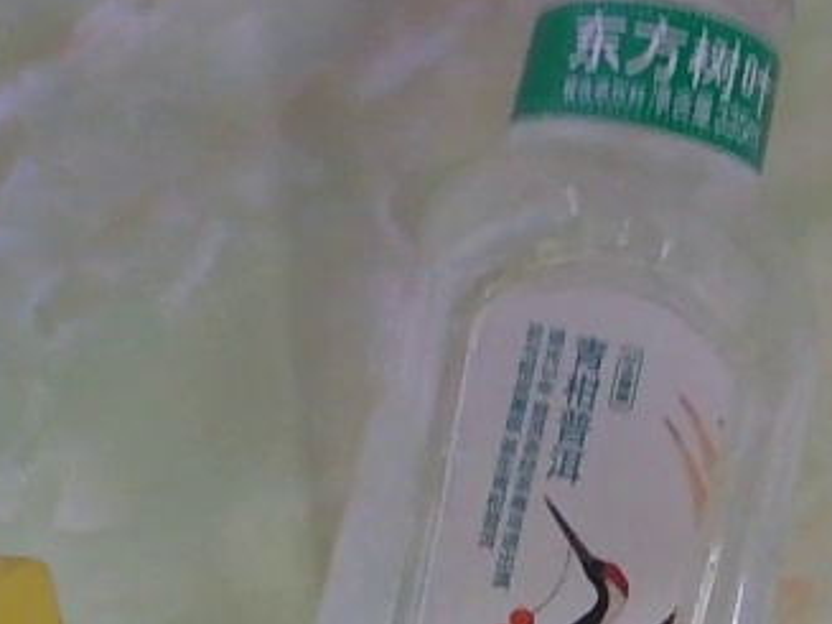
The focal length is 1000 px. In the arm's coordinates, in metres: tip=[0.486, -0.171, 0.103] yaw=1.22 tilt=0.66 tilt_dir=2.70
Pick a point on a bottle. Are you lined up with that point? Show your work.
Bottle: pixel (553, 579)
Spot straight below the gripper: (503, 513)
Gap right in the picture ≈ 0.006 m
Gap up in the picture ≈ -0.007 m
Picture right, in the arm's axes = (cos(yaw), sin(yaw)) = (cos(1.22), sin(1.22)) = (0.344, 0.939)
Picture up, in the arm's axes = (-sin(yaw), cos(yaw)) = (-0.939, 0.344)
Move = gap right × picture right + gap up × picture up = 0.006 × (0.344, 0.939) + (-0.007) × (-0.939, 0.344) = (0.009, 0.003) m
Goal = tip + move = (0.486, -0.171) + (0.009, 0.003) = (0.495, -0.168) m
Length of the move = √(0.009² + 0.003²) = 0.009 m
Lined up (within 0.02 m)? 0.009 < 0.02, so yes
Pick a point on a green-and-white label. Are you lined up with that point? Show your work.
Green-and-white label: pixel (685, 72)
Spot straight below the gripper: (503, 513)
Gap right in the picture ≈ 0.025 m
Gap up in the picture ≈ 0.059 m
Picture right, in the arm's axes = (cos(yaw), sin(yaw)) = (cos(1.22), sin(1.22)) = (0.344, 0.939)
Picture up, in the arm's axes = (-sin(yaw), cos(yaw)) = (-0.939, 0.344)
Move = gap right × picture right + gap up × picture up = 0.025 × (0.344, 0.939) + 0.059 × (-0.939, 0.344) = (-0.047, 0.044) m
Goal = tip + move = (0.486, -0.171) + (-0.047, 0.044) = (0.439, -0.127) m
Length of the move = √((-0.047)² + 0.044²) = 0.064 m
Lined up (within 0.02 m)? 0.064 ≥ 0.02, so no
